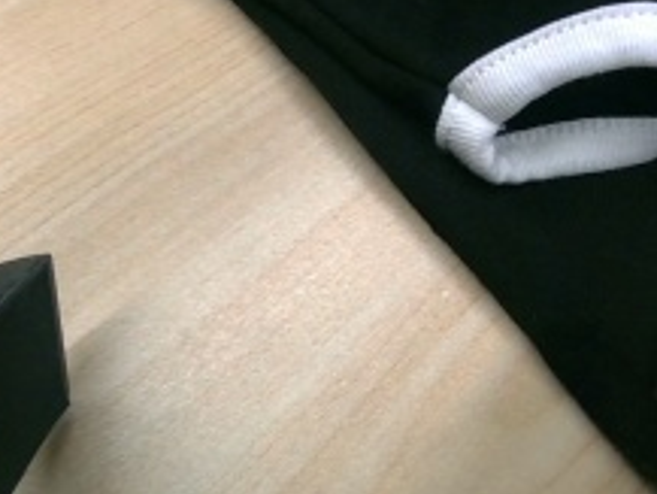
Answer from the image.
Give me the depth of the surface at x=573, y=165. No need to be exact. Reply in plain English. Looks like 120 mm.
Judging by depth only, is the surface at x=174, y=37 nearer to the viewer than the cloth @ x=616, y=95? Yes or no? no
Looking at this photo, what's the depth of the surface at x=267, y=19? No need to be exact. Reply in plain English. 143 mm.
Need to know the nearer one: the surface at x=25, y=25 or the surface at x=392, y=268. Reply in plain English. The surface at x=392, y=268 is closer to the camera.
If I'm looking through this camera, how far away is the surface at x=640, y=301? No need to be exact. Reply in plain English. Around 104 mm.
